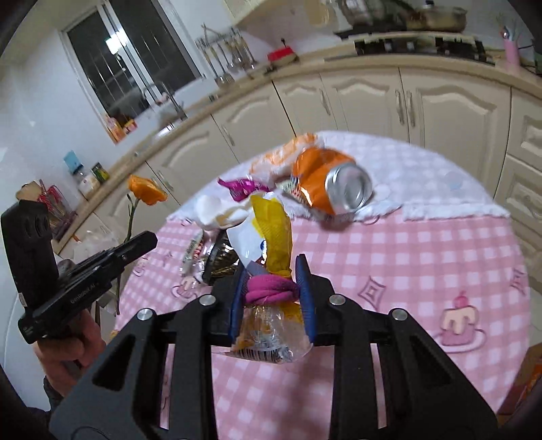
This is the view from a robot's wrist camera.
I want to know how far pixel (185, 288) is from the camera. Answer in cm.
24.7 cm
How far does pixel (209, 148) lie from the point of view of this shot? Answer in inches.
42.8 in
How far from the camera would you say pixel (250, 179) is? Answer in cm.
32.5 cm
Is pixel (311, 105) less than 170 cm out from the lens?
yep
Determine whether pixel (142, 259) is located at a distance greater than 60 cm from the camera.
nope
